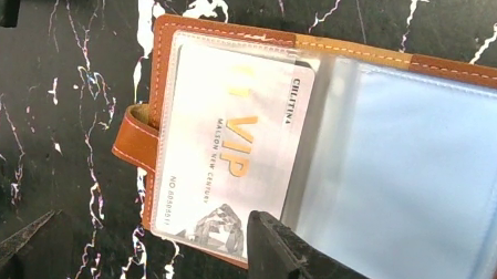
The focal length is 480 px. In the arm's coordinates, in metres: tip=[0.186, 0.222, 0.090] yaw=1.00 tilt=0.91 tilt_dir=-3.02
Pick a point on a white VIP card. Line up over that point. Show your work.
White VIP card: at (237, 109)
Going straight down, the gripper lands at: (256, 181)
Error right in the picture ≈ -0.007 m
Error up in the picture ≈ 0.030 m
Picture right, in the arm's axes = (cos(yaw), sin(yaw)) = (cos(1.00), sin(1.00)) = (0.540, 0.841)
Picture up, in the arm's axes = (-sin(yaw), cos(yaw)) = (-0.841, 0.540)
Move = error right × picture right + error up × picture up = -0.007 × (0.540, 0.841) + 0.030 × (-0.841, 0.540) = (-0.029, 0.010) m
Goal = tip + move = (0.186, 0.222) + (-0.029, 0.010) = (0.157, 0.232) m
Length of the move = √((-0.029)² + 0.010²) = 0.031 m
Already lined up (within 0.02 m)? 0.031 ≥ 0.02, so no
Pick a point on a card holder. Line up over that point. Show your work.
Card holder: at (465, 143)
Going straight down, the gripper lands at: (256, 181)
Error right in the picture ≈ 0.072 m
Error up in the picture ≈ 0.023 m
Picture right, in the arm's axes = (cos(yaw), sin(yaw)) = (cos(1.00), sin(1.00)) = (0.540, 0.841)
Picture up, in the arm's axes = (-sin(yaw), cos(yaw)) = (-0.841, 0.540)
Move = error right × picture right + error up × picture up = 0.072 × (0.540, 0.841) + 0.023 × (-0.841, 0.540) = (0.020, 0.073) m
Goal = tip + move = (0.186, 0.222) + (0.020, 0.073) = (0.206, 0.295) m
Length of the move = √(0.020² + 0.073²) = 0.076 m
Already lined up (within 0.02 m)? 0.076 ≥ 0.02, so no
